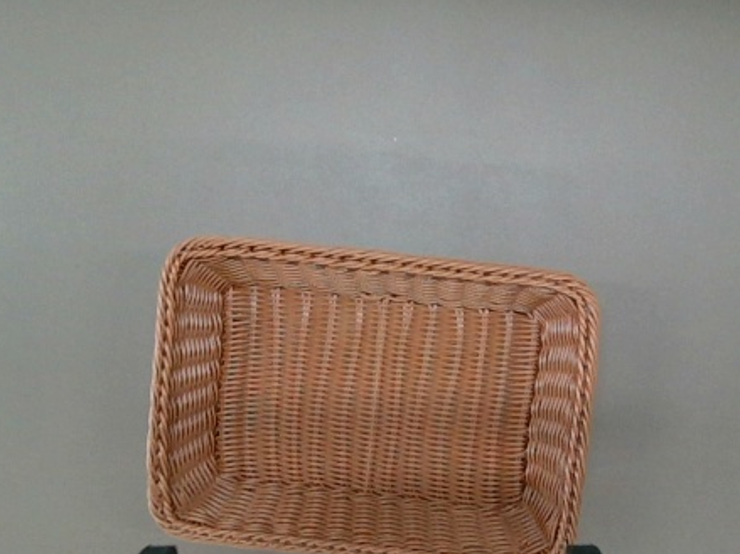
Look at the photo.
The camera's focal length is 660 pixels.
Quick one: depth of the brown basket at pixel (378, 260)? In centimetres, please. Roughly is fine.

Estimated at 49 centimetres.

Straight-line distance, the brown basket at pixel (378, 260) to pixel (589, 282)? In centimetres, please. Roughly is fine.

Best guess: 20 centimetres.

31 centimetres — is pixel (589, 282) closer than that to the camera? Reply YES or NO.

NO

